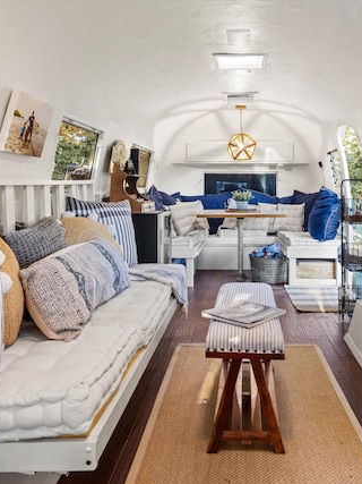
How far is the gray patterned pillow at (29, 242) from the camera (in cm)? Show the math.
Edge pixels: (13, 252), (63, 227)
True size ~ 29.7 cm
Size in pixels = sqrt((63 - 13)**2 + (252 - 227)**2) = 56 px
Focal length ~ 480 px
Depth = focal length * true size / size in pixels = 480 * 29.7 / 56 = 254.6 cm
